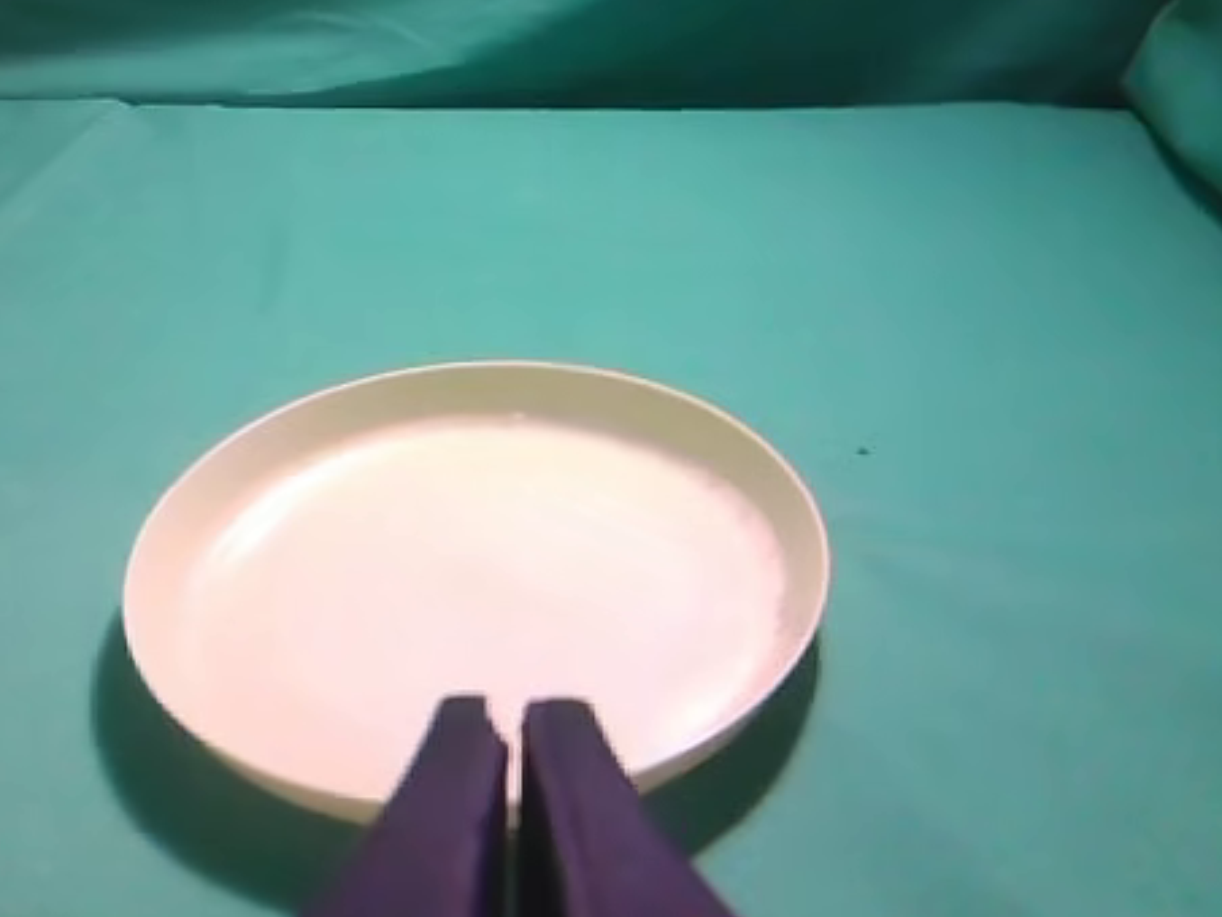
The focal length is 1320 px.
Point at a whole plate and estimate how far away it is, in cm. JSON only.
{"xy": [458, 566], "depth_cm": 37.2}
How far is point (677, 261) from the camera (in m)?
0.526
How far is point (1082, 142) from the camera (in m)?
0.598
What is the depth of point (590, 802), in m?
0.094
